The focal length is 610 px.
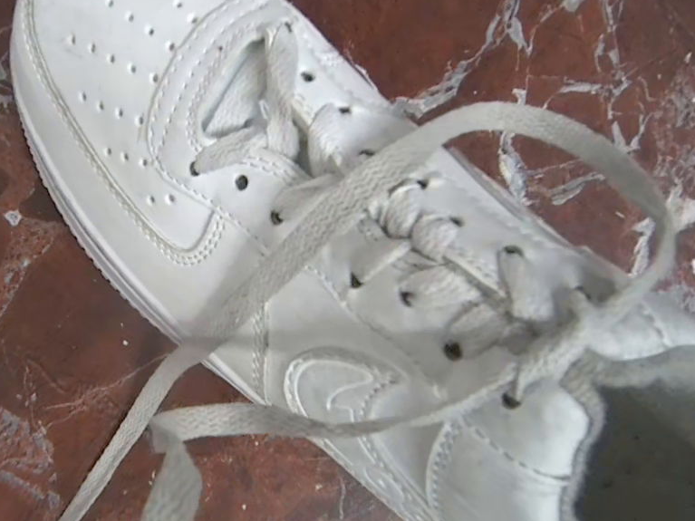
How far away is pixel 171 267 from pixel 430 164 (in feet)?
0.252

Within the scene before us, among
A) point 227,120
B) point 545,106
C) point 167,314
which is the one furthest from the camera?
point 545,106

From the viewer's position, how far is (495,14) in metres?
0.254

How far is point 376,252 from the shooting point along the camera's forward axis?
0.493 ft

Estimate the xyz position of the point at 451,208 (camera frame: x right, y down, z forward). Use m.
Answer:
(0.021, -0.011, 0.152)

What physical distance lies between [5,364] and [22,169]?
70mm

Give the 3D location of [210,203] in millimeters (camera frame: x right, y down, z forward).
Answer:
(-38, -15, 166)

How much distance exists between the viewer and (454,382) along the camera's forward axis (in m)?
0.144

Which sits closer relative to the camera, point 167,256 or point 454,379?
point 454,379

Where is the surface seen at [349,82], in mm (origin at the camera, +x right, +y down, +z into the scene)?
(-1, -45, 174)

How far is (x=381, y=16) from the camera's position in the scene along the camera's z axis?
9.62 inches

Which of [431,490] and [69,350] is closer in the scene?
[431,490]

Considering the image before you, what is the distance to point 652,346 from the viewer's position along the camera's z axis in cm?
14.5

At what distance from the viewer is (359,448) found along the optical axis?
0.555 ft

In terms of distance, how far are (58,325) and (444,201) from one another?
0.142 meters

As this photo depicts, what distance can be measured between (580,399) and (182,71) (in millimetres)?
115

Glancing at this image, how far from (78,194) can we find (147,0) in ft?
0.198

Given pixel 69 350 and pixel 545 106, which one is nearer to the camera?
pixel 69 350

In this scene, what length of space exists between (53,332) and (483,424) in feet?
0.491

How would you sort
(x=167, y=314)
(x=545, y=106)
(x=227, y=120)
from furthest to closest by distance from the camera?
(x=545, y=106), (x=167, y=314), (x=227, y=120)

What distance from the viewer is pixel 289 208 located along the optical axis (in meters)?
0.161

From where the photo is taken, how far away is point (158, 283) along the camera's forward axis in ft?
0.605

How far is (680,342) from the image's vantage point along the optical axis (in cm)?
15.1
